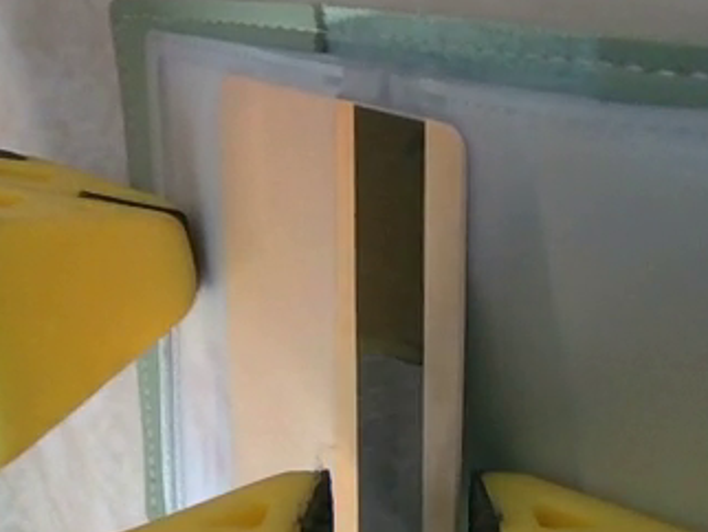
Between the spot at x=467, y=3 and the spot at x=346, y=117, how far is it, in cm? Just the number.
2.0

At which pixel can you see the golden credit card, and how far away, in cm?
x=284, y=247, 11.7 centimetres

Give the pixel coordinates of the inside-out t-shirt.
not visible

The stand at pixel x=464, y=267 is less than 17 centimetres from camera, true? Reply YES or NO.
not visible

